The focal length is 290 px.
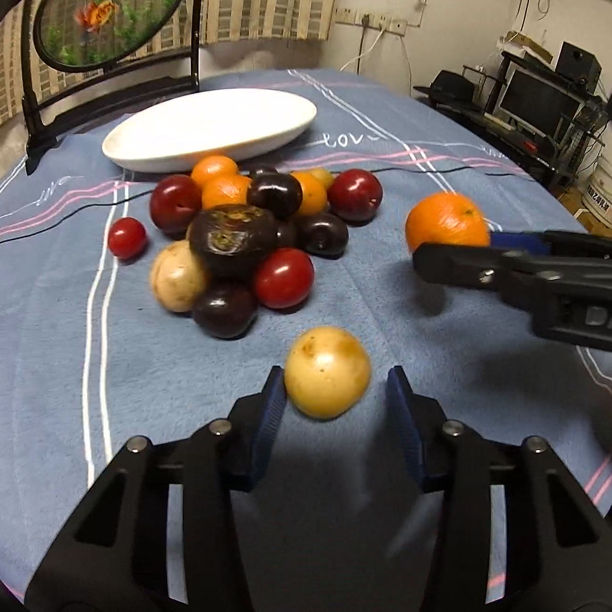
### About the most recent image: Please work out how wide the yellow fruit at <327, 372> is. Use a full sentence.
The estimated width of the yellow fruit at <327, 372> is 0.034 m.

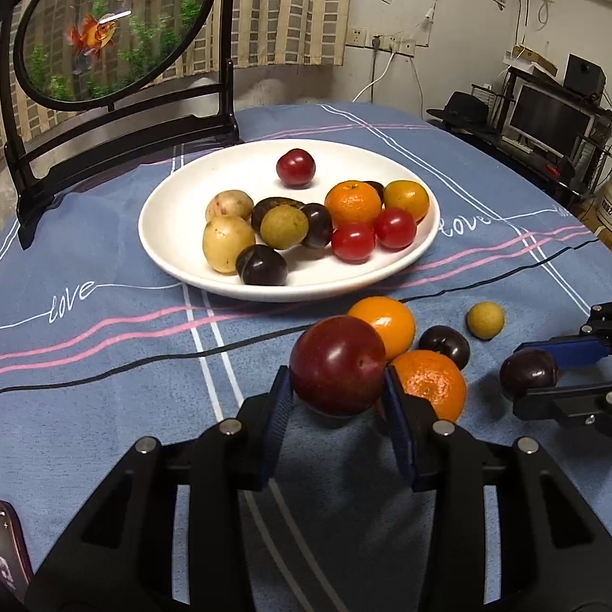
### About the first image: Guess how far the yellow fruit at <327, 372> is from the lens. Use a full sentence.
The yellow fruit at <327, 372> lies at roughly 0.102 m from the camera.

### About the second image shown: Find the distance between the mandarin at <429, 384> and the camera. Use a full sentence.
The mandarin at <429, 384> has a depth from the camera of 0.121 m.

